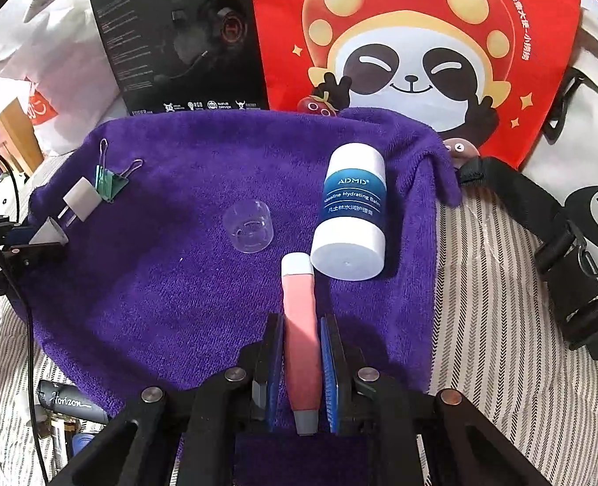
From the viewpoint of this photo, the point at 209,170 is 198 mm away.
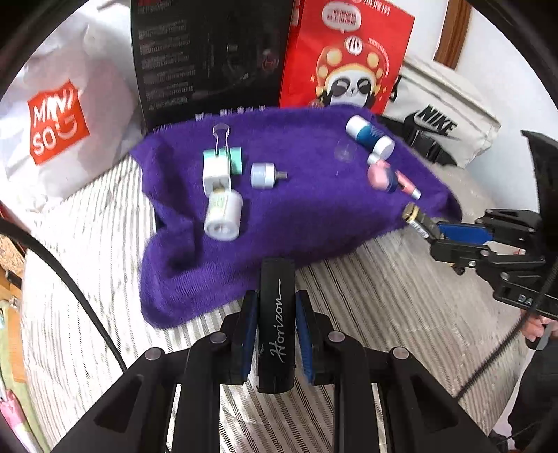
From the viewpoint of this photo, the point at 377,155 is 259 mm away.
